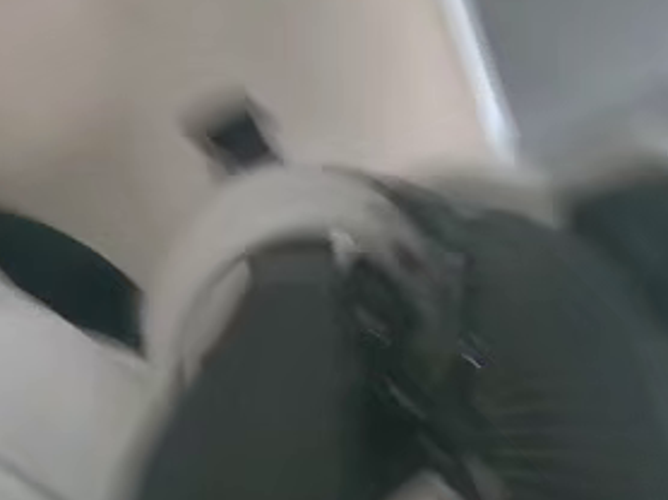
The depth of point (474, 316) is 7.5cm.
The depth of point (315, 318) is 7.6cm.
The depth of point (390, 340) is 8.3cm.
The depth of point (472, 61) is 52.8cm.
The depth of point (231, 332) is 7.5cm.
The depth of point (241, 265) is 8.5cm.
